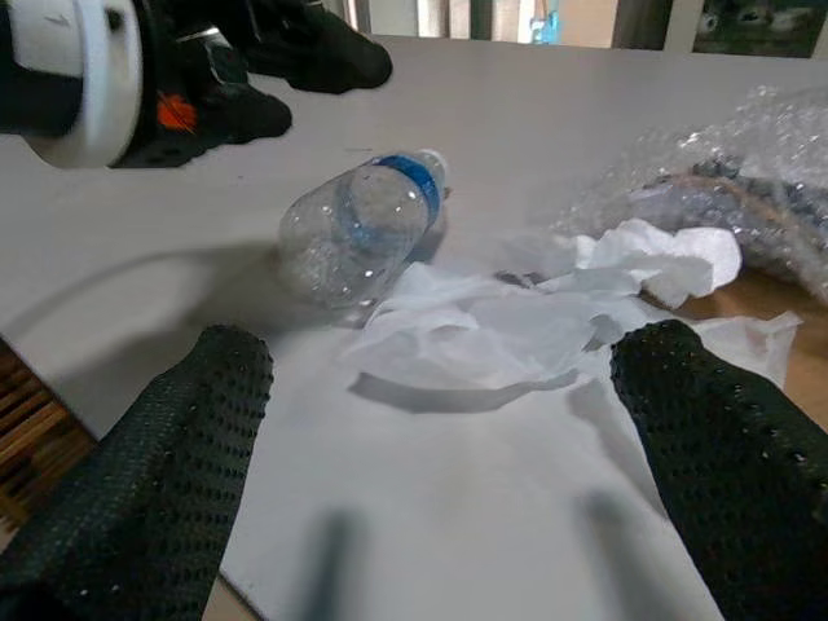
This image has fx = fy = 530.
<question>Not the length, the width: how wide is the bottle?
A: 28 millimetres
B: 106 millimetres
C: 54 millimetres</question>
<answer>C</answer>
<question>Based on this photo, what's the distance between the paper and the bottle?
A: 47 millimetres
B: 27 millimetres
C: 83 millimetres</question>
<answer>C</answer>
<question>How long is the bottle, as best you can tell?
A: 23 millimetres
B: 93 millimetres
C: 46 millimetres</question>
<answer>B</answer>
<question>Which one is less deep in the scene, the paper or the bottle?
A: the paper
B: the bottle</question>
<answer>A</answer>
